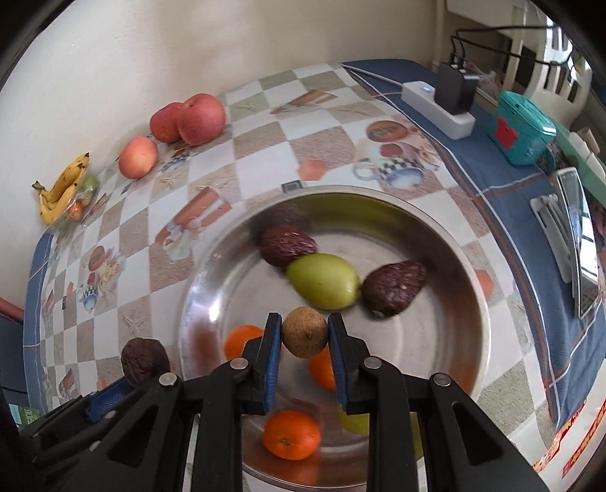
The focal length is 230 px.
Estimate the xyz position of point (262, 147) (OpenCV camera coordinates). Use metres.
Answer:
(-0.048, -0.135, 0.254)

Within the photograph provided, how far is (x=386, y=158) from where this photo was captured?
0.718 ft

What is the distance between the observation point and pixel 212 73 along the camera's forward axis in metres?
0.318

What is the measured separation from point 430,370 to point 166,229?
30.3 cm

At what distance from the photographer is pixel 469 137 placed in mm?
224

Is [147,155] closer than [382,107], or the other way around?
[382,107]

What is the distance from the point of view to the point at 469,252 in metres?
0.171

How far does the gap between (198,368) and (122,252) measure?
0.687 ft

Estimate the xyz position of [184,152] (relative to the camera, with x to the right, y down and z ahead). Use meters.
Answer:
(-0.184, -0.168, 0.302)

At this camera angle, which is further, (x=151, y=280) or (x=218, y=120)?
(x=218, y=120)

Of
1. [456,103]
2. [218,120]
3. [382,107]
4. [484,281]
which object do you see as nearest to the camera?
[484,281]

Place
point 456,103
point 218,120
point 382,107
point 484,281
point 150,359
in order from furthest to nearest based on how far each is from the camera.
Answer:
point 218,120 → point 382,107 → point 456,103 → point 484,281 → point 150,359

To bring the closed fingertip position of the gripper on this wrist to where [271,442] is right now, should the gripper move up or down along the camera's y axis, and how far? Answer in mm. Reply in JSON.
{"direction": "down", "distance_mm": 87}

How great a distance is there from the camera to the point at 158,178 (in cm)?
28.4

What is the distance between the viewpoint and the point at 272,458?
124 millimetres

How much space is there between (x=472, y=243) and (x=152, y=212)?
14.46 inches

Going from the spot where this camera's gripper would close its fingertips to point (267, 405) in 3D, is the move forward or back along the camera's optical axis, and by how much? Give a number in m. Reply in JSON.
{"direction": "back", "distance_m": 0.061}

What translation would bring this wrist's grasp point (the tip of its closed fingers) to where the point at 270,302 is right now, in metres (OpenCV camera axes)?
(-0.028, -0.001, 0.061)

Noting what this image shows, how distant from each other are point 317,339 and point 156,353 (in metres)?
0.093

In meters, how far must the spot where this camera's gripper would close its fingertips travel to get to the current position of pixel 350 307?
0.061

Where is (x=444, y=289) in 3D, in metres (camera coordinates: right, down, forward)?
(0.111, 0.023, 0.156)

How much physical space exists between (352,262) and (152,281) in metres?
0.214

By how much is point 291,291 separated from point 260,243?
0.047 meters

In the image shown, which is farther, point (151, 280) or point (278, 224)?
point (151, 280)

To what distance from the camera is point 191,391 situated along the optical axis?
0.066 metres

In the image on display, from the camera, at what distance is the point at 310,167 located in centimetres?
23.2

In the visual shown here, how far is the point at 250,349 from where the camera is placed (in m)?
0.091
